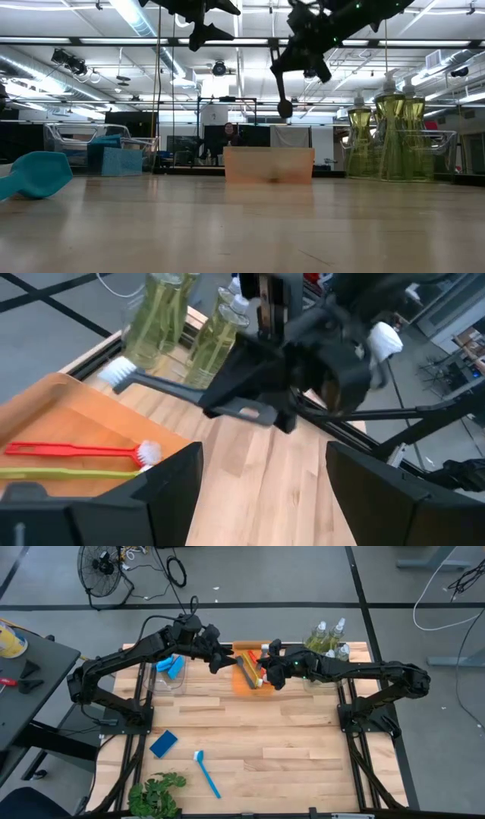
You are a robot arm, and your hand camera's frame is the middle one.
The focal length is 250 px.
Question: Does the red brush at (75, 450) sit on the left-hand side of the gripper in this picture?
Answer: yes

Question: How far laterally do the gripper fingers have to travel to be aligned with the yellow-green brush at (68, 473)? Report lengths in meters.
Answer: left 0.25 m

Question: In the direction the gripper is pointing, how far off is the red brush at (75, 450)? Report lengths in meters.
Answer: roughly 0.22 m

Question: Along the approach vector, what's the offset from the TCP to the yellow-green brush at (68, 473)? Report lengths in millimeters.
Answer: roughly 185 mm

